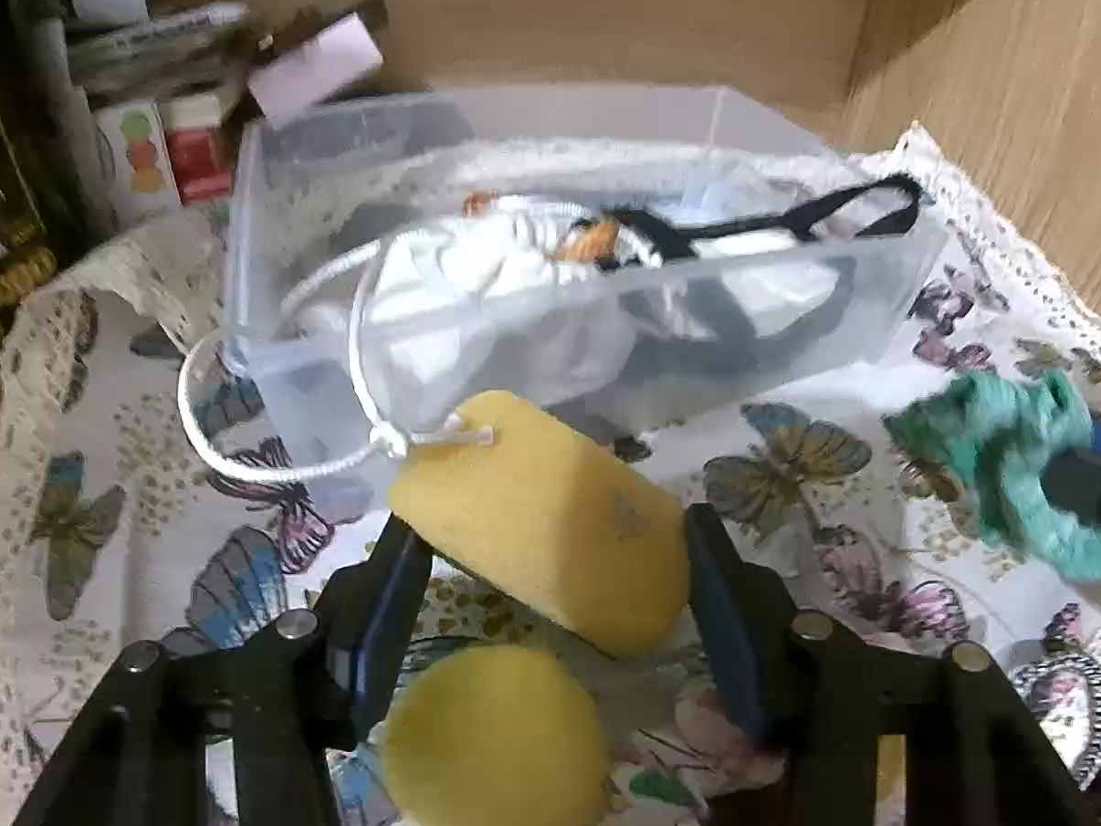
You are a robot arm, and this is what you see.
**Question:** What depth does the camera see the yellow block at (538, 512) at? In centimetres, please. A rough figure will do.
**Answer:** 11

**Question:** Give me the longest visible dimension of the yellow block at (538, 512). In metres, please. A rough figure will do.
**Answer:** 0.06

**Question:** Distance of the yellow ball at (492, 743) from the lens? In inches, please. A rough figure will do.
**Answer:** 3

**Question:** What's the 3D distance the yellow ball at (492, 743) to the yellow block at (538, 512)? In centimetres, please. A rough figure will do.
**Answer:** 5

